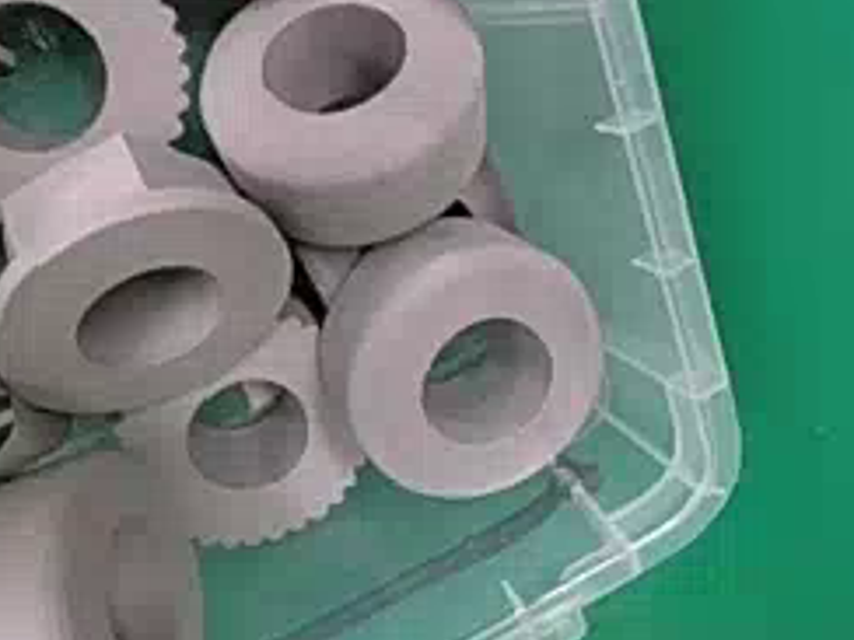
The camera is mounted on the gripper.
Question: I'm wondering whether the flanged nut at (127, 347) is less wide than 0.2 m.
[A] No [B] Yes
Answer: B

